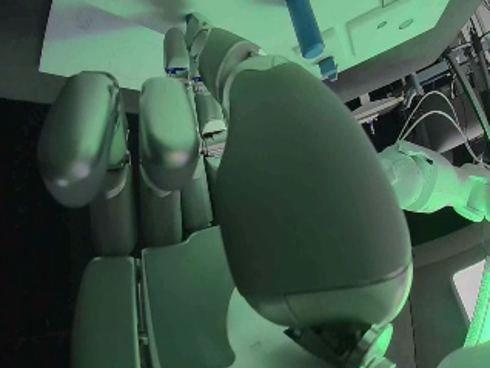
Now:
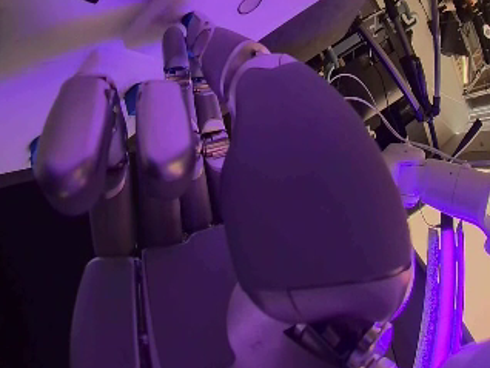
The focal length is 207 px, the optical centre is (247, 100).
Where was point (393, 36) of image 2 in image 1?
[476, 70]
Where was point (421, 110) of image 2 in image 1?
out of view
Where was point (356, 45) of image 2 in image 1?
[439, 75]
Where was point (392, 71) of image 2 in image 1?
[473, 103]
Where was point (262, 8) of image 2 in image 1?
[407, 28]
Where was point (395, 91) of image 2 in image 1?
[471, 129]
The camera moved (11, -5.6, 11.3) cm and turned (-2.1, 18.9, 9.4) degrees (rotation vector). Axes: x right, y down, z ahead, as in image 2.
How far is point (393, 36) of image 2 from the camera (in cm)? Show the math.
Match in image 1: (476, 70)
Lens distortion: too large to triangulate
Depth by eye ≈ 64.6 cm
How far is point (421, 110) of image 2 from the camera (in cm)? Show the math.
Match in image 1: out of view, so can't triangulate
Depth by eye ≈ 53.3 cm
